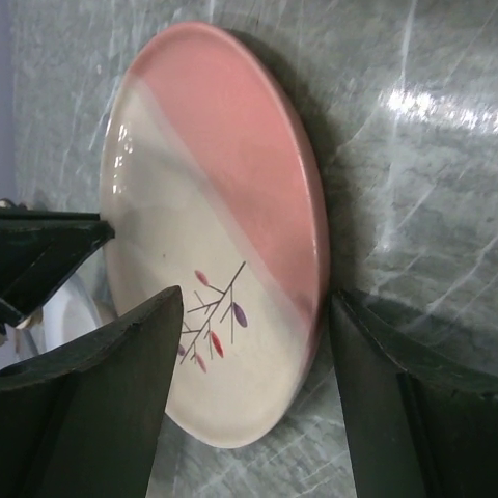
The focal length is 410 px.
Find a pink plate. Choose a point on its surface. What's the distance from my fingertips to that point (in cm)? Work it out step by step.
Where the fingertips would meet: at (253, 297), depth ≈ 14.9 cm
Pink plate: at (213, 204), depth ≈ 19.2 cm
Forward = object depth - fingertip depth = 19.2 - 14.9 = 4.3 cm
Right of the fingertips ≈ -2.1 cm
Down from the fingertips ≈ -3.8 cm
Distance = sqrt(forward^2 + right^2 + down^2) = sqrt(4.3^2 + (-2.1)^2 + (-3.8)^2) = 6.1 cm
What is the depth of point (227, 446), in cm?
19.4
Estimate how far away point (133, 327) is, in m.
0.101
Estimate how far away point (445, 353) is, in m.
0.122
